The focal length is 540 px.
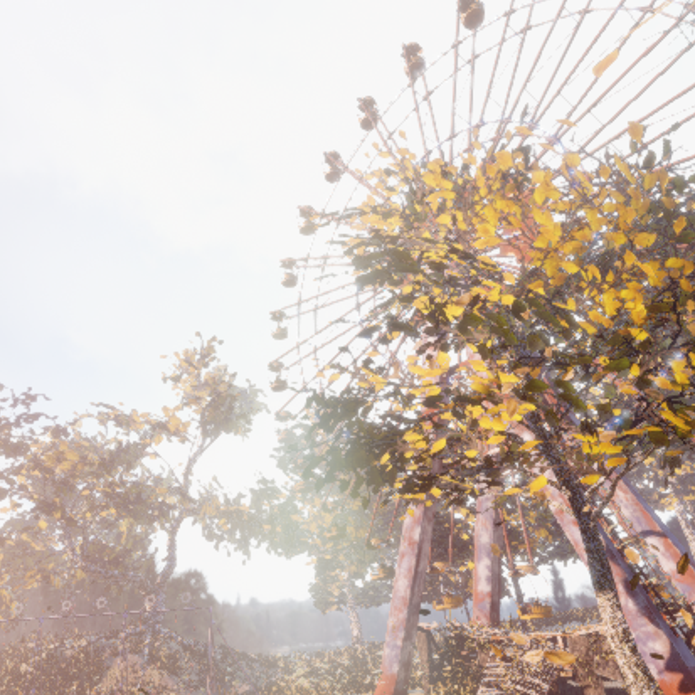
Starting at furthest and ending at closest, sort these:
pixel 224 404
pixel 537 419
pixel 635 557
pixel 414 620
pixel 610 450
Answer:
pixel 224 404 → pixel 414 620 → pixel 537 419 → pixel 610 450 → pixel 635 557

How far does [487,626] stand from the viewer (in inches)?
1344

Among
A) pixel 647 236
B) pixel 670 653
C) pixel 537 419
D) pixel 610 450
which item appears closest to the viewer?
pixel 610 450

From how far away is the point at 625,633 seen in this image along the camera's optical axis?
1406cm

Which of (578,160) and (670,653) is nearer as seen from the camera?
(578,160)

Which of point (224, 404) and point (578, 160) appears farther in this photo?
point (224, 404)

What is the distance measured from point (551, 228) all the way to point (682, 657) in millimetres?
17112

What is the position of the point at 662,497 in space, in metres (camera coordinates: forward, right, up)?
(70.66, 37.55, -18.75)

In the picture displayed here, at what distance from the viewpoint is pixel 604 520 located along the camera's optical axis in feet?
82.2

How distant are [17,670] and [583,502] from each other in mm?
44870

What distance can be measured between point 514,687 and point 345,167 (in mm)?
41719

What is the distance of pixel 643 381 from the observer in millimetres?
12131

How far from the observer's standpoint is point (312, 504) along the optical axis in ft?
220

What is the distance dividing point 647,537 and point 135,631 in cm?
4120

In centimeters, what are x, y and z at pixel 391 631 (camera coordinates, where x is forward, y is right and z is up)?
(2934, 224, -1587)

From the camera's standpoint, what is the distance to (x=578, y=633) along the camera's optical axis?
25496 millimetres

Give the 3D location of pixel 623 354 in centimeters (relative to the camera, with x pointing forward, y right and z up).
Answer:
(1394, 640, -26)

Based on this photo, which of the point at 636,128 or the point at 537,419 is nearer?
the point at 636,128

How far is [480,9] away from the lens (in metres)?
44.1

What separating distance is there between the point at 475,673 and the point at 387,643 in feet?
15.1

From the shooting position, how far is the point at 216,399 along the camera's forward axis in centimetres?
6016

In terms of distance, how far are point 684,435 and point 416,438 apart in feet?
18.5

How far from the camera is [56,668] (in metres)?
36.9
